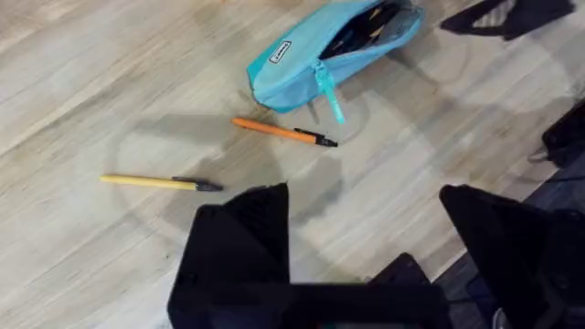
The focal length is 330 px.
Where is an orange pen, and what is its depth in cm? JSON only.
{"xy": [283, 132], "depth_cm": 44.4}
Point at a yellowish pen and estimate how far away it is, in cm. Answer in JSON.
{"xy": [160, 183], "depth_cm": 41.7}
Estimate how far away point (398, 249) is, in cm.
49.9
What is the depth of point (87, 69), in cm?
39.7
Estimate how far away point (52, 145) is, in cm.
39.4
